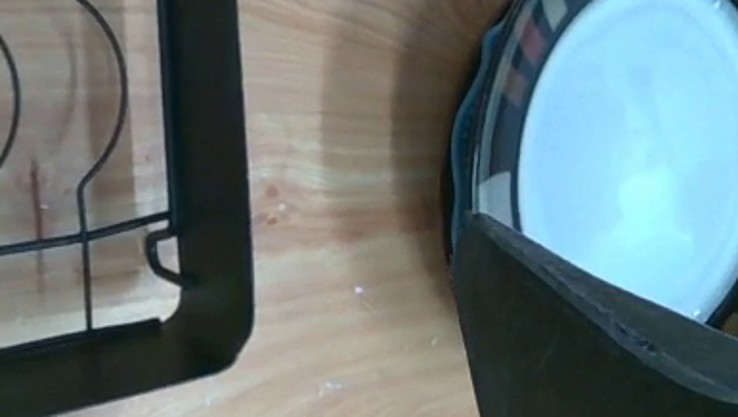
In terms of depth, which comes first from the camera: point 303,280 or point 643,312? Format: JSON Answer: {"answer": "point 643,312"}
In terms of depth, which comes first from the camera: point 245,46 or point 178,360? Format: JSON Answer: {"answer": "point 178,360"}
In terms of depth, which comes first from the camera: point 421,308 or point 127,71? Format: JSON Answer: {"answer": "point 127,71"}
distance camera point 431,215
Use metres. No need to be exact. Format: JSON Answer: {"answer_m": 0.36}
